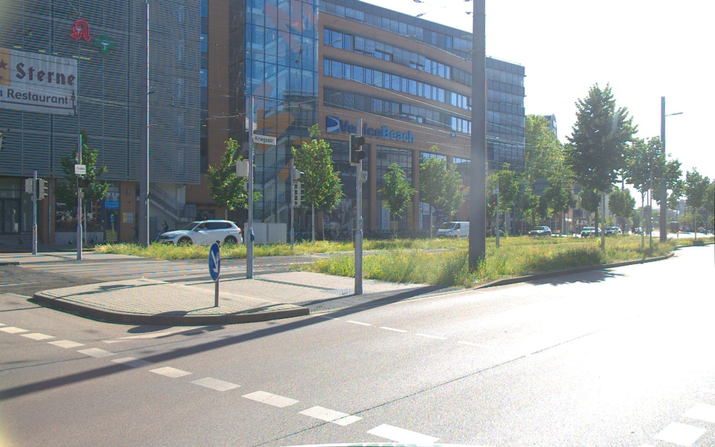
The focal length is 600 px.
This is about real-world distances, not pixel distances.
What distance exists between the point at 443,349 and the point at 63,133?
43.9 metres

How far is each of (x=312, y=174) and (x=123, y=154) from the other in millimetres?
19131

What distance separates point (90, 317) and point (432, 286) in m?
7.34

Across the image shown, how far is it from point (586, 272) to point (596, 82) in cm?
903

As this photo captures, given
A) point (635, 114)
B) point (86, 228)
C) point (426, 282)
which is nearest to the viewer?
point (426, 282)

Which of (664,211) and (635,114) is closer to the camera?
(635,114)

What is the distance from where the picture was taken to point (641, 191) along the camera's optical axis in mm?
33412

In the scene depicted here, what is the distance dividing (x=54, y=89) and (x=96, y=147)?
4729 mm

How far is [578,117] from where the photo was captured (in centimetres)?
2372

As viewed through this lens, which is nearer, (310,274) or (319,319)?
(319,319)

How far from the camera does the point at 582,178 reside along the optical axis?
78.3 feet

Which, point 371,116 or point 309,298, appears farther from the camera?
point 371,116

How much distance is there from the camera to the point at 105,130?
45.8 m

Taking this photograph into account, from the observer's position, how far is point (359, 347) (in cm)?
738

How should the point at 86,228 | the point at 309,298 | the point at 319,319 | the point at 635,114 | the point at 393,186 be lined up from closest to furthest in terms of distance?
the point at 319,319 < the point at 309,298 < the point at 635,114 < the point at 86,228 < the point at 393,186

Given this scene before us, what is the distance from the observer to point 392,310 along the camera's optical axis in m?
10.5

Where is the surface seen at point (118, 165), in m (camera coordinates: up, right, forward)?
(4.03, -18.87, 46.44)

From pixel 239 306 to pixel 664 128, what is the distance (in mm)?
38892

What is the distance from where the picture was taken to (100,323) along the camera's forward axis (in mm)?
8636

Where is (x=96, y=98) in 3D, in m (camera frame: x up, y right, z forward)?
(8.71, -20.22, 45.51)

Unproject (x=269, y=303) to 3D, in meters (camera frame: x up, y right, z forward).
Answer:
(-1.35, -1.59, 10.25)

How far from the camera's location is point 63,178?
144ft

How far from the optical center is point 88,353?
681 cm
